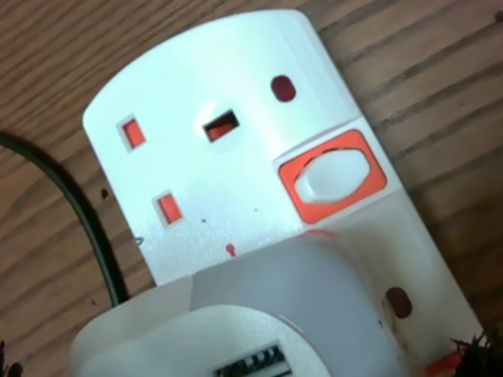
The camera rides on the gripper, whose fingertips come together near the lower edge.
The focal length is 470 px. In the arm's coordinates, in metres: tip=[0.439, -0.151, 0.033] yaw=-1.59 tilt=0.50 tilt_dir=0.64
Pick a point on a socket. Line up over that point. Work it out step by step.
Socket: pixel (207, 102)
Where the gripper would land: (229, 370)
Error right in the picture: about -0.013 m
Error up in the picture: about 0.058 m
Picture right, in the arm's axes = (cos(yaw), sin(yaw)) = (cos(-1.59), sin(-1.59)) = (-0.019, -1.000)
Picture up, in the arm's axes = (-sin(yaw), cos(yaw)) = (1.000, -0.019)
Move = error right * picture right + error up * picture up = -0.013 * (-0.019, -1.000) + 0.058 * (1.000, -0.019) = (0.058, 0.012) m
New position = tip + move = (0.439, -0.151) + (0.058, 0.012) = (0.497, -0.139) m
Distance to move = sqrt(0.058^2 + 0.012^2) = 0.059 m
Lined up to begin with (within 0.02 m)? 0.059 >= 0.02, so no
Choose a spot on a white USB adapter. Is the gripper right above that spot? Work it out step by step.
White USB adapter: pixel (207, 338)
Where the gripper would land: (229, 370)
Error right in the picture: about 0.001 m
Error up in the picture: about 0.012 m
Picture right, in the arm's axes = (cos(yaw), sin(yaw)) = (cos(-1.59), sin(-1.59)) = (-0.019, -1.000)
Picture up, in the arm's axes = (-sin(yaw), cos(yaw)) = (1.000, -0.019)
Move = error right * picture right + error up * picture up = 0.001 * (-0.019, -1.000) + 0.012 * (1.000, -0.019) = (0.012, -0.001) m
New position = tip + move = (0.439, -0.151) + (0.012, -0.001) = (0.451, -0.152) m
Distance to move = sqrt(0.012^2 + (-0.001)^2) = 0.012 m
Lined up (within 0.02 m)? 0.012 < 0.02, so yes
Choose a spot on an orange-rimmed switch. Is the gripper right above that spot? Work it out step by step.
Orange-rimmed switch: pixel (334, 176)
Where the gripper would land: (229, 370)
Error right in the picture: about 0.017 m
Error up in the picture: about 0.040 m
Picture right, in the arm's axes = (cos(yaw), sin(yaw)) = (cos(-1.59), sin(-1.59)) = (-0.019, -1.000)
Picture up, in the arm's axes = (-sin(yaw), cos(yaw)) = (1.000, -0.019)
Move = error right * picture right + error up * picture up = 0.017 * (-0.019, -1.000) + 0.040 * (1.000, -0.019) = (0.040, -0.018) m
New position = tip + move = (0.439, -0.151) + (0.040, -0.018) = (0.479, -0.169) m
Distance to move = sqrt(0.040^2 + (-0.018)^2) = 0.044 m
Lined up (within 0.02 m)? 0.044 >= 0.02, so no
